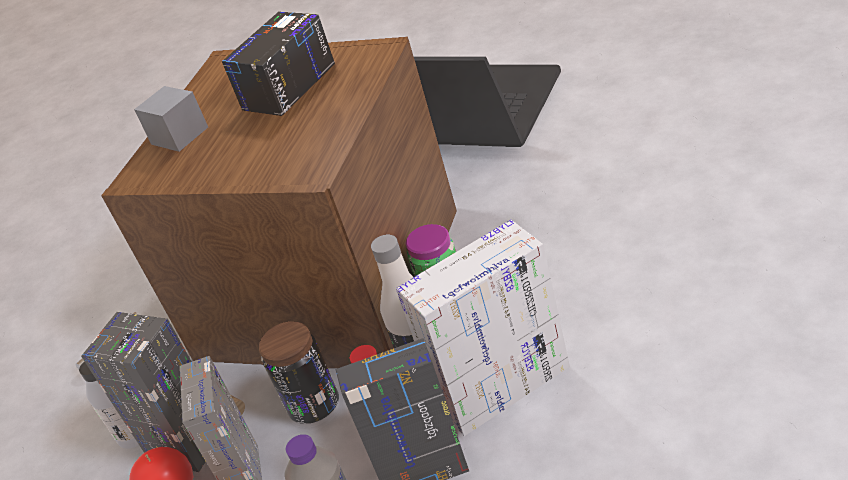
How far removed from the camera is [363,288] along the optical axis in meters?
1.216

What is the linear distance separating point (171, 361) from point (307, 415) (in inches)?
7.06

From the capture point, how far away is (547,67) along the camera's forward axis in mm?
1745

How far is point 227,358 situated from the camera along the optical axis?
4.530 ft

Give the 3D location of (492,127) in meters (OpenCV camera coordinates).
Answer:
(0.106, -0.174, 1.580)

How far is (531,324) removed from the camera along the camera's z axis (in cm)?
116.3

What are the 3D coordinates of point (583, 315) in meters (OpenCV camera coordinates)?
(0.202, 0.096, 1.296)

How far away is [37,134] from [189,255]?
3.096ft

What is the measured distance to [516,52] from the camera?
6.009 ft

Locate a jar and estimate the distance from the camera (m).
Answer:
(298, 372), 1.204 m

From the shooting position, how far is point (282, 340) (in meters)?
1.213

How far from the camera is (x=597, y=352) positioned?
1.243 m

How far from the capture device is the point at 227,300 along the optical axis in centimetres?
129.5

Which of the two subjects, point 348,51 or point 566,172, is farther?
point 566,172

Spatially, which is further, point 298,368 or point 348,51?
point 348,51

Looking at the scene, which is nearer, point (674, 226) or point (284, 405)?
point (284, 405)

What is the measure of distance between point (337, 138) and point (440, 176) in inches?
11.34

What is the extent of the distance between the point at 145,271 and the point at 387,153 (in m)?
0.344
